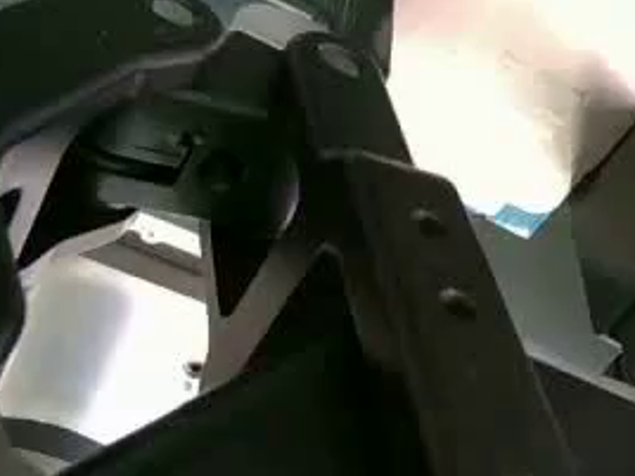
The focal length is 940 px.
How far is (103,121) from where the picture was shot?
102 millimetres

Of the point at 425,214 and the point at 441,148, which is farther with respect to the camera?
the point at 441,148

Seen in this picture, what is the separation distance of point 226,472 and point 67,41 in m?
0.048

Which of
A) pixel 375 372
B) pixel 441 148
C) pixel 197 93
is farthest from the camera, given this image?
pixel 441 148

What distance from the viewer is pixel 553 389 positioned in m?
0.089

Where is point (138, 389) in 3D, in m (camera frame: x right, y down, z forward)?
(-0.084, 0.071, 0.469)

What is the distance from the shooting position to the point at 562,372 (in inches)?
3.60

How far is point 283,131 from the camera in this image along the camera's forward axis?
0.351 feet

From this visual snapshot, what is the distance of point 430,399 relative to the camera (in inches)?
2.76

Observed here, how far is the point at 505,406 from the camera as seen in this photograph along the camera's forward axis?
0.238 ft

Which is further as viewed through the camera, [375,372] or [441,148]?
[441,148]

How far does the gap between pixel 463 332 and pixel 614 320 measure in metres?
0.063

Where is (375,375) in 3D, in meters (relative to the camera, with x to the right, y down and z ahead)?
(0.005, 0.011, 0.077)

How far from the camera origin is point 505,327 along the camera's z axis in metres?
0.080

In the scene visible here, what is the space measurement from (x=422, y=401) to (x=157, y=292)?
379mm

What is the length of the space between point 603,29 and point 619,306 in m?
0.042

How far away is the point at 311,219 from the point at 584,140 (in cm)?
7.2

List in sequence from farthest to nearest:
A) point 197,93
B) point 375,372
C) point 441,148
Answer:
point 441,148 → point 197,93 → point 375,372

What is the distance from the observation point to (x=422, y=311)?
0.077m

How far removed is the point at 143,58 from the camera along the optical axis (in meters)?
0.098

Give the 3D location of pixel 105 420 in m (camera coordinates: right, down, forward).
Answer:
(-0.102, 0.088, 0.483)

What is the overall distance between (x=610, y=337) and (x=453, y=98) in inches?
1.72
